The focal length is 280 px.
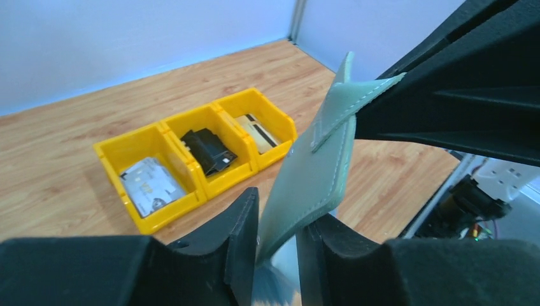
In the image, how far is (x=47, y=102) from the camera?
61.5 cm

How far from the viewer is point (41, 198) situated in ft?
1.542

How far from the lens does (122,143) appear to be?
497mm

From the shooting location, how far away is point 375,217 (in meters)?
0.568

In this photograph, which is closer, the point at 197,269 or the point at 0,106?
the point at 197,269

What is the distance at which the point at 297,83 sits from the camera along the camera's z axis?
83.8cm

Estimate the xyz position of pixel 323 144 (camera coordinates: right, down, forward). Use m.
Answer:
(0.020, -0.005, 0.113)

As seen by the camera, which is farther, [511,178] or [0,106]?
[0,106]

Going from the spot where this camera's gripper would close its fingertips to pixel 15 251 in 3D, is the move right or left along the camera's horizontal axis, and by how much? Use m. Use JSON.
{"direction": "left", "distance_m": 0.031}

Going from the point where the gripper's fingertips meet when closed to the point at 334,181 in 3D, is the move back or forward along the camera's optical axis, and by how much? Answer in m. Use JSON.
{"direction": "back", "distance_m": 0.057}

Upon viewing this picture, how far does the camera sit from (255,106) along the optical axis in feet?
2.196

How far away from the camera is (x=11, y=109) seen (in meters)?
0.581

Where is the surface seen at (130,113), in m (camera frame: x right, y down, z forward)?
(-0.338, -0.100, 0.638)

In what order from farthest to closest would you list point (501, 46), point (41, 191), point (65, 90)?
point (65, 90) > point (41, 191) > point (501, 46)

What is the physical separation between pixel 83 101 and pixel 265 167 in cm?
45.4

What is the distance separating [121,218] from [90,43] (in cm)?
41.0

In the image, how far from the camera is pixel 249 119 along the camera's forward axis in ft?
2.225

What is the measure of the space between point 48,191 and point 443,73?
607 mm

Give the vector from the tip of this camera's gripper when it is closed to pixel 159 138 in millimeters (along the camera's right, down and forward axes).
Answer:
(-221, -53, 376)

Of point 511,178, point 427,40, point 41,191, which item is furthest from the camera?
point 41,191

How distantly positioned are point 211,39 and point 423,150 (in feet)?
2.250

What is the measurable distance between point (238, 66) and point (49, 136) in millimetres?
507

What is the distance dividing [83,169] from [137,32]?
1.157 ft

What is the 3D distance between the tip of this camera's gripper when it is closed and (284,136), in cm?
48.6

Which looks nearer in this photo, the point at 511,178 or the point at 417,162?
the point at 511,178

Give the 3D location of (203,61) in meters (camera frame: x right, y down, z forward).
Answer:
(-0.216, -0.284, 0.828)

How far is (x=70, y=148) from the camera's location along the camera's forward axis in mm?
546
